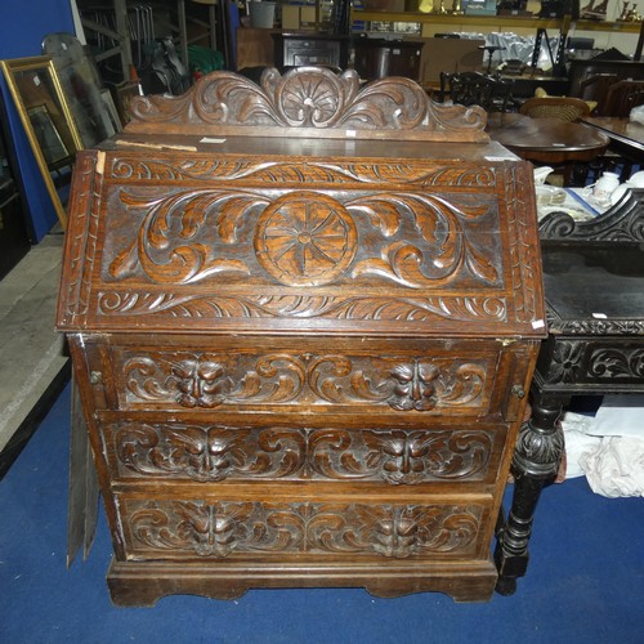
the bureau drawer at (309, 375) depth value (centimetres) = 165.4
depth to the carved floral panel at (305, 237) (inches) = 63.9
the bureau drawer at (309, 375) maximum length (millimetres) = 838
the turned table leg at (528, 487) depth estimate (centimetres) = 182.6
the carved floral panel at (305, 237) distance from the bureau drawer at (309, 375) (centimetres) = 26.4
